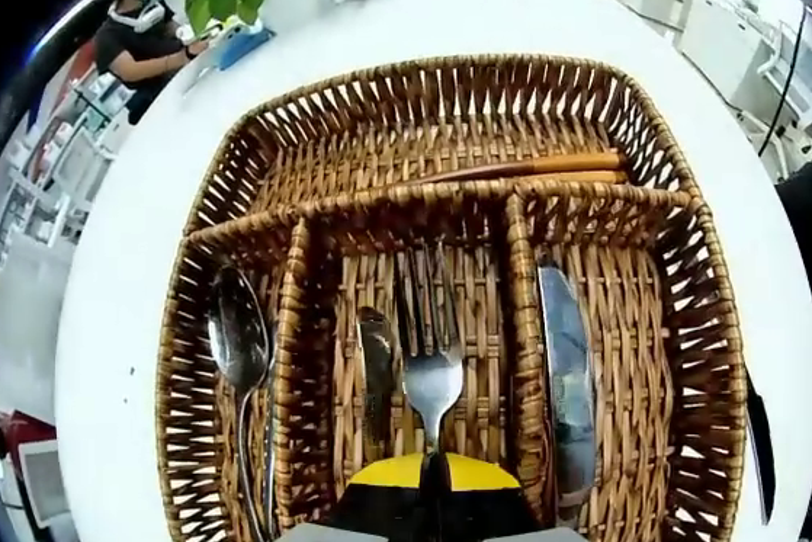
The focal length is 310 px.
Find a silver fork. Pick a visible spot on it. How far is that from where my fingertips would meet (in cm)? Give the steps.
Where the fingertips would meet: pixel (432, 424), depth ~ 12.4 cm
Silver fork: pixel (435, 372), depth ~ 12.1 cm
Forward = object depth - fingertip depth = 12.1 - 12.4 = -0.3 cm
Right of the fingertips ~ 0.1 cm
Down from the fingertips ~ -2.4 cm
Distance = sqrt(forward**2 + right**2 + down**2) = sqrt((-0.3)**2 + 0.1**2 + (-2.4)**2) = 2.4 cm
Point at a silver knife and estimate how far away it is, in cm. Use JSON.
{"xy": [567, 342], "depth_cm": 12.1}
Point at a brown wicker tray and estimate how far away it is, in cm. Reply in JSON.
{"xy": [638, 249], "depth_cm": 12.9}
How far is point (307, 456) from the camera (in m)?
0.106
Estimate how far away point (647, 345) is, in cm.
11.9
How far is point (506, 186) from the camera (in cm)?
10.1
